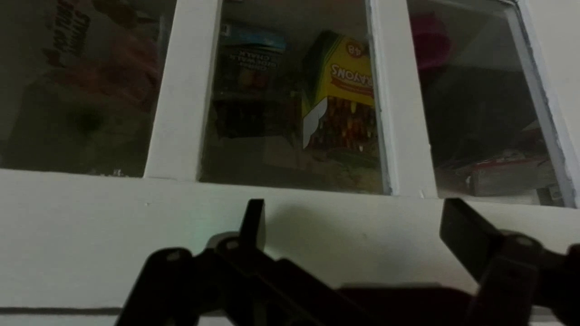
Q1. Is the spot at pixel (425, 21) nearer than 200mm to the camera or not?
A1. no

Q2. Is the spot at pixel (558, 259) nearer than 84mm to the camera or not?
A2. no

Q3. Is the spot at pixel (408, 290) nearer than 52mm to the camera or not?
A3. no

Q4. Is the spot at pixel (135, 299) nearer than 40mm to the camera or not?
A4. no

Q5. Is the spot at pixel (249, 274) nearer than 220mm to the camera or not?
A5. yes

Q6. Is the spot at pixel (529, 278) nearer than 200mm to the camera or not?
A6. yes

